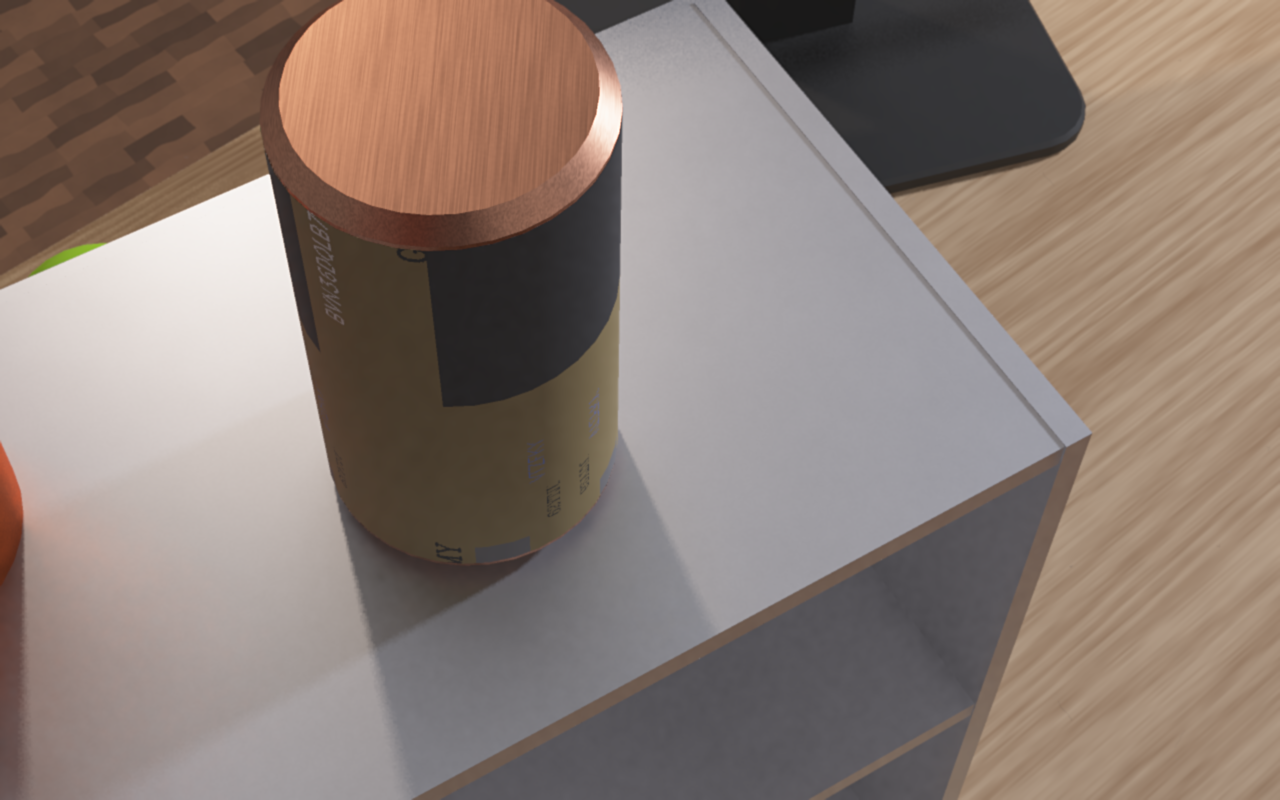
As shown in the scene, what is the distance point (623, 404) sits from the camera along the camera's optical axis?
486mm

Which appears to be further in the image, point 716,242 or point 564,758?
point 564,758

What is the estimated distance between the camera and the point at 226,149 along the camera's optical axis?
2.937 feet

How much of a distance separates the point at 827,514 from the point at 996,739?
30.7cm

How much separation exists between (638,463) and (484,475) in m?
0.060

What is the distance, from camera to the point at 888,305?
0.503 metres

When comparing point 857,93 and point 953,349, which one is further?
point 857,93

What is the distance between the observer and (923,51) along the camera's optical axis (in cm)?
92.0

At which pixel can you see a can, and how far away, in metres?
(454, 263), 0.367 metres

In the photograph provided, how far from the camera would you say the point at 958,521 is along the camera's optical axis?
1.812 ft

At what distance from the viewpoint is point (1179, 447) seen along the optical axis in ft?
2.690

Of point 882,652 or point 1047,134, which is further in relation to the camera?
point 1047,134

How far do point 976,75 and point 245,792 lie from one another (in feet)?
1.895

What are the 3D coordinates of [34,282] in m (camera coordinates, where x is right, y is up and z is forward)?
(-0.146, 0.028, 0.503)

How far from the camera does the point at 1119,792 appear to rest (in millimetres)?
739

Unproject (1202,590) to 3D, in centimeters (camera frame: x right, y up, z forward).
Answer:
(21.2, -7.2, 78.5)

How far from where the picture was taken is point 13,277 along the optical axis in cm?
85.6

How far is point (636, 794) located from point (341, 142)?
0.267 metres
